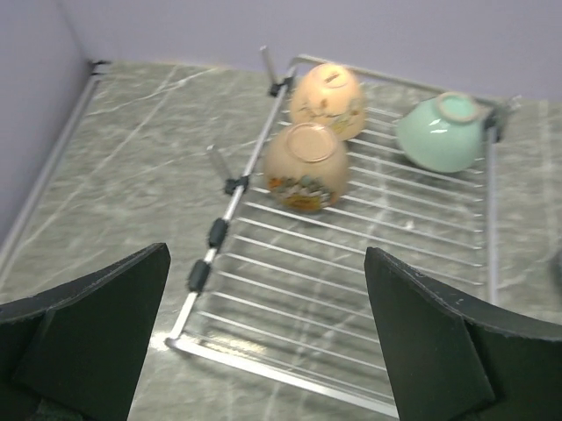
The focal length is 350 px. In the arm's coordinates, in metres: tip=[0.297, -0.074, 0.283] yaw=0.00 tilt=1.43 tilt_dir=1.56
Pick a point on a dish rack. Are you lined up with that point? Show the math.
Dish rack: at (279, 313)
Where the gripper would land if lowered vertically: (256, 355)
Gap right in the image ≈ 0.025 m
Gap up in the image ≈ 0.046 m
Image right, in the arm's axes = (cos(yaw), sin(yaw)) = (cos(0.00), sin(0.00)) = (1.000, 0.000)
Image up, in the arm's axes = (-sin(yaw), cos(yaw)) = (0.000, 1.000)
Move = gap right × image right + gap up × image up = 0.025 × (1.000, 0.000) + 0.046 × (0.000, 1.000) = (0.025, 0.046) m
New position = tip + move = (0.297, -0.074) + (0.025, 0.046) = (0.322, -0.028) m
Length of the move = √(0.025² + 0.046²) = 0.052 m
Lined up (within 0.02 m)? 0.052 ≥ 0.02, so no
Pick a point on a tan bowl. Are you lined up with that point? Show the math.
Tan bowl: at (328, 98)
Where the gripper would land if lowered vertically: (256, 355)
Gap right in the image ≈ 0.076 m
Gap up in the image ≈ 0.293 m
Image right, in the arm's axes = (cos(yaw), sin(yaw)) = (cos(0.00), sin(0.00)) = (1.000, 0.000)
Image up, in the arm's axes = (-sin(yaw), cos(yaw)) = (0.000, 1.000)
Move = gap right × image right + gap up × image up = 0.076 × (1.000, 0.000) + 0.293 × (0.000, 1.000) = (0.076, 0.293) m
New position = tip + move = (0.297, -0.074) + (0.076, 0.293) = (0.373, 0.219) m
Length of the move = √(0.076² + 0.293²) = 0.303 m
Lined up (within 0.02 m)? 0.303 ≥ 0.02, so no
